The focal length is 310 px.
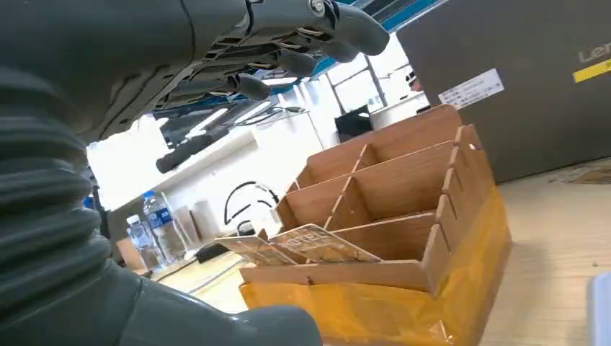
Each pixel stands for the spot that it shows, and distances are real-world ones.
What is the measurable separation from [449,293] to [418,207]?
11.1 cm

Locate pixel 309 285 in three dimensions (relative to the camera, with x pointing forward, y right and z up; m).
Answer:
(0.247, -0.003, -0.085)

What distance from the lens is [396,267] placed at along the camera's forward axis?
0.185 m

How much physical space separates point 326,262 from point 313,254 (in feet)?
0.043

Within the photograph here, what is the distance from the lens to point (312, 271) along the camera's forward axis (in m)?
0.239

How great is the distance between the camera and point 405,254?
21.9cm

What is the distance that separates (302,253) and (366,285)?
50 mm

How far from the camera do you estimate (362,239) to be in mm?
235

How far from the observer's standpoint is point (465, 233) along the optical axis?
0.697ft

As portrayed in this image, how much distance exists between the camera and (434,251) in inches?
7.04

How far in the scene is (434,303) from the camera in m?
0.175

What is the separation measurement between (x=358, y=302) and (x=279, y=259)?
75 millimetres

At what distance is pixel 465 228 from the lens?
0.701 feet

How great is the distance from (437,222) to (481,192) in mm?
82

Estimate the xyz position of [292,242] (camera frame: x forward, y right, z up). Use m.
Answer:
(0.210, -0.014, -0.043)

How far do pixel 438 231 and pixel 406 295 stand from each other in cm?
4.4

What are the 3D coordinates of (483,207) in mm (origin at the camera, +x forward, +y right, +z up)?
(242, 134, -23)

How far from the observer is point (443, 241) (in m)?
0.189
